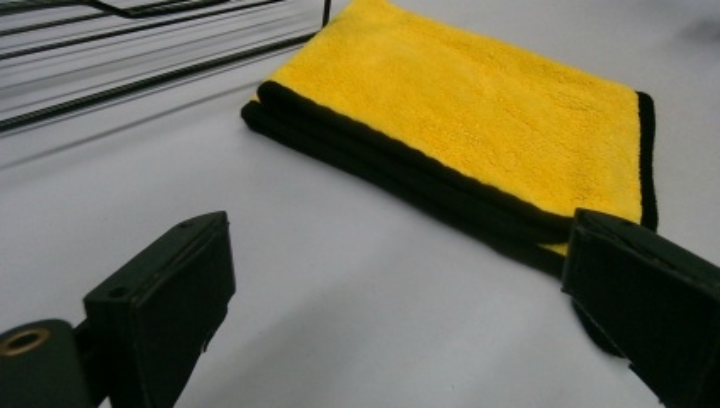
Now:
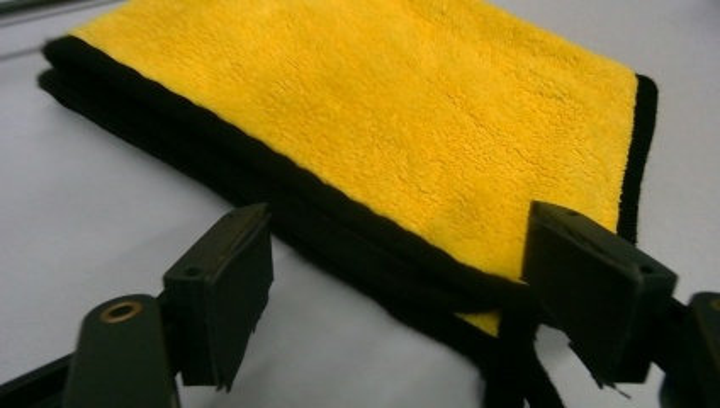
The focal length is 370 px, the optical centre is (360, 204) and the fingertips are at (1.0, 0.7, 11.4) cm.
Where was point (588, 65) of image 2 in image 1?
[600, 87]
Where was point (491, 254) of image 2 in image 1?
[561, 207]
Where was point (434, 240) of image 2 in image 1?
[523, 198]
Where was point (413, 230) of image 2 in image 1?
[509, 192]
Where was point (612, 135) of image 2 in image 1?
[626, 131]
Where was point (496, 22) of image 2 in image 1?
[530, 61]
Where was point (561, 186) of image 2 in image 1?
[598, 164]
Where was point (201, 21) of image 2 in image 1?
[336, 69]
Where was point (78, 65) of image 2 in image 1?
[280, 97]
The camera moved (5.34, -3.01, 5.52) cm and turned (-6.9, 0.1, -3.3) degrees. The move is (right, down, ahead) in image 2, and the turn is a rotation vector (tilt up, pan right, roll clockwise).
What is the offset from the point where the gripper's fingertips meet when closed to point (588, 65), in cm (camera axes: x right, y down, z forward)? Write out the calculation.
Match in image 1: (600, 87)
Lens distortion: small, but there's too little parallax to triangulate reliably
Depth by eye ≈ 16.9 cm
Right of the camera = (x - centre x) * depth / focal length = (588 - 360) * 16.9 / 370 = 10.4 cm
Down from the camera = (y - centre y) * depth / focal length = (65 - 204) * 16.9 / 370 = -6.3 cm
Offset = (right, down, depth) - fingertips = (10.4, -6.3, 16.9) - (1.0, 0.7, 11.4) = (9.4, -7.0, 5.5) cm
Would the fingertips close on that exact spot? no
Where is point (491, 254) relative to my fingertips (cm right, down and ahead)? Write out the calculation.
Match in image 1: (561, 207)
Lens distortion: small
Corrected for the turn = (561, 207) rotated by (6.9, -0.1, 3.3) degrees = (562, 174)
Parallax in y = 174 - 254 = -80 px
Pixels from centre = 174 - 204 = -30 px
Depth = (focal length * move down - pixels from centre * move ahead) / parallax = (370 * (-3.01) - (-30) * 5.52) / (-80) = (-1113.7 - (-165.6)) / (-80) = -948.1 / (-80) = 11.9 cm
Right of the camera = (x - centre x) * depth / focal length = (491 - 360) * 11.9 / 370 = 4.2 cm
Down from the camera = (y - centre y) * depth / focal length = (254 - 204) * 11.9 / 370 = 1.6 cm
Offset = (right, down, depth) - fingertips = (4.2, 1.6, 11.9) - (1.0, 0.7, 11.4) = (3.2, 0.9, 0.5) cm
Would the fingertips close on that exact spot? maybe
